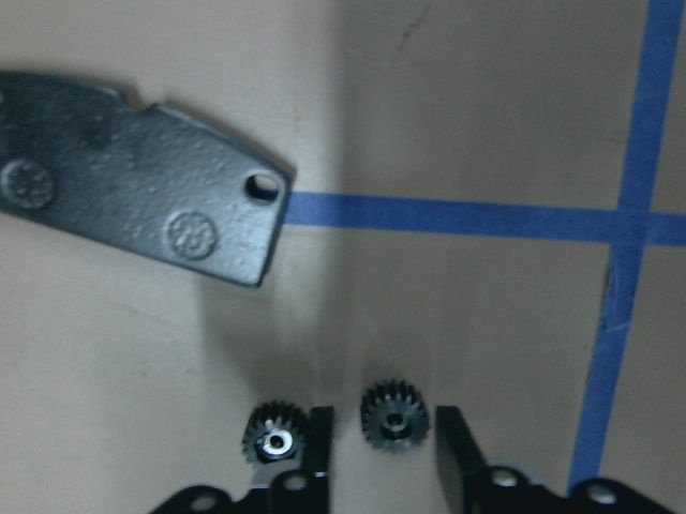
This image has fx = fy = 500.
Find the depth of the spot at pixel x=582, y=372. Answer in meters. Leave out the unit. 0.163
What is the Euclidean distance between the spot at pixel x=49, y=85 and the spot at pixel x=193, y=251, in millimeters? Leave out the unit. 57
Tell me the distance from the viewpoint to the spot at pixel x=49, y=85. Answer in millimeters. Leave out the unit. 130
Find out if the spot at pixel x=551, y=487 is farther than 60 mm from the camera yep
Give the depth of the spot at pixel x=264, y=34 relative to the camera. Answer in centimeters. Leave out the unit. 13.7
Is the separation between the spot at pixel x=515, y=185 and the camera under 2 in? nope
